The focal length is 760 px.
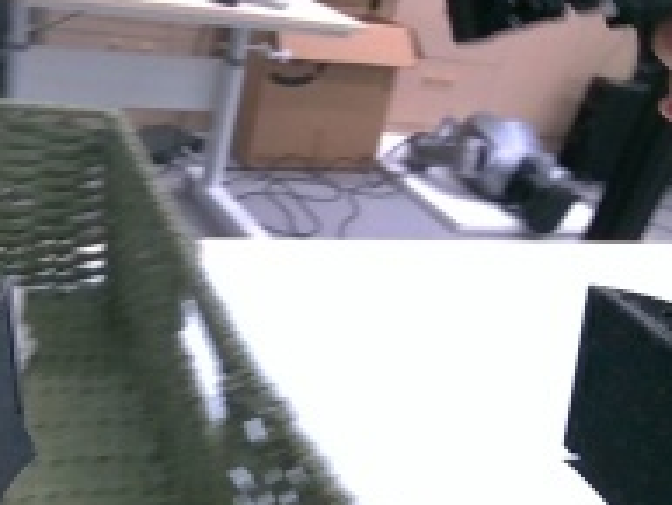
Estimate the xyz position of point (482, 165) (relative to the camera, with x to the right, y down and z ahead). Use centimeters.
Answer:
(49.9, -30.2, 277.6)

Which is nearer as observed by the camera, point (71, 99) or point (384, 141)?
point (71, 99)

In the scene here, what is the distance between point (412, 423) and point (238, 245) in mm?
219

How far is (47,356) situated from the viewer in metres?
0.38

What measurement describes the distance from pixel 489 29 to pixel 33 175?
24.6 centimetres

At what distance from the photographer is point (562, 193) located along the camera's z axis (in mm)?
2655

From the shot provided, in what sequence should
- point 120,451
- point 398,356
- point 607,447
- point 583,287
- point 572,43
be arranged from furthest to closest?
point 572,43
point 583,287
point 398,356
point 120,451
point 607,447

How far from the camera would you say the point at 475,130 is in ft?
9.35

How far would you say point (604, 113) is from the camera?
10.474ft

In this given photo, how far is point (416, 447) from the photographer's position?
41.0 centimetres

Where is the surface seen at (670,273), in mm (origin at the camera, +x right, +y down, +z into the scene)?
(307, 21, 757)

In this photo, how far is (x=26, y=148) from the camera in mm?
391

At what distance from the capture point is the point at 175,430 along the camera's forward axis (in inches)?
12.46

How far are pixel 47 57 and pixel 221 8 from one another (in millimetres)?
535

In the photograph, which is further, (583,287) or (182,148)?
(182,148)

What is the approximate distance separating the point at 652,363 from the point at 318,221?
224.6cm

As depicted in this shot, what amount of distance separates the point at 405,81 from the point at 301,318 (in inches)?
106.94

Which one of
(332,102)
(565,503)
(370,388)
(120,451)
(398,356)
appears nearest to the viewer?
(120,451)

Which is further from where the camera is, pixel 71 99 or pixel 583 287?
pixel 71 99

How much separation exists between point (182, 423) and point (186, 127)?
2.34 m

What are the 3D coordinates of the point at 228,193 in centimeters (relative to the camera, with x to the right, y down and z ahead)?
(-34.6, -18.6, 237.5)

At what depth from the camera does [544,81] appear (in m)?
3.40

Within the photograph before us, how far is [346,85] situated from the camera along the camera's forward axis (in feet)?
8.66
